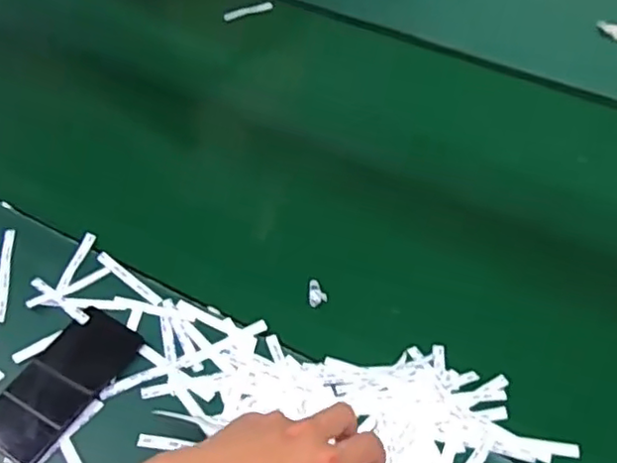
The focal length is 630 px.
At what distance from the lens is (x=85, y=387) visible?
1.835ft

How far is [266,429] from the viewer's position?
38.5 cm

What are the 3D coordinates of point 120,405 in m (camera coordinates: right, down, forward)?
(-0.175, 0.163, 0.553)

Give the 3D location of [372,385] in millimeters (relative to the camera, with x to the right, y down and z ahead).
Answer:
(57, 145, 570)

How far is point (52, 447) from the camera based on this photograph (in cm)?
51.8

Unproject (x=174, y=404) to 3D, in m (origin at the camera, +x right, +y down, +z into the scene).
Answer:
(-0.124, 0.161, 0.556)

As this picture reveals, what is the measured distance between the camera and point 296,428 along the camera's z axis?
0.39 meters

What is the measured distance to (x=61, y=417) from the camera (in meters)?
0.54

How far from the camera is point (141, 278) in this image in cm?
65.3

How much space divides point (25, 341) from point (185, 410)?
0.18m

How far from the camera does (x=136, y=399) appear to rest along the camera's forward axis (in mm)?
558

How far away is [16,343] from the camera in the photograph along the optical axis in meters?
0.59

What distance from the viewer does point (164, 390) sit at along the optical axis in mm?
565
